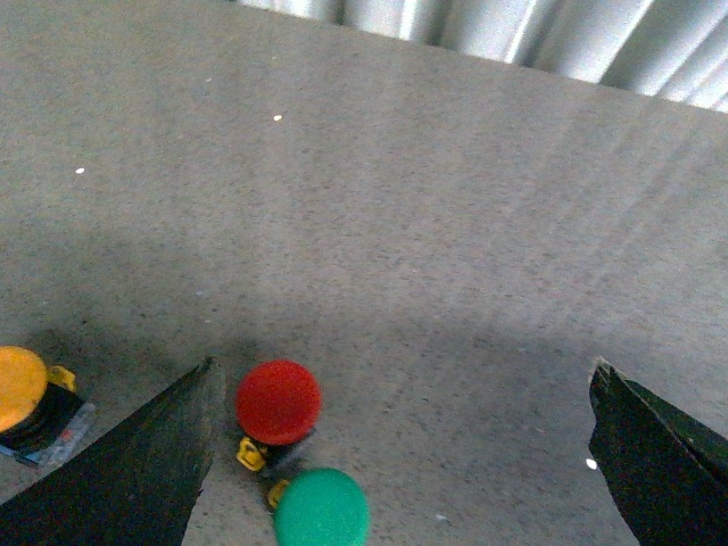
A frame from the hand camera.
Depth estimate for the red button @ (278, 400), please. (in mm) about 196 mm
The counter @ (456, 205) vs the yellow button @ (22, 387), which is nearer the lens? the yellow button
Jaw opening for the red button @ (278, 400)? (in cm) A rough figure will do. about 4 cm
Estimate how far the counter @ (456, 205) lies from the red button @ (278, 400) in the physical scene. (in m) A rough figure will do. about 0.26 m
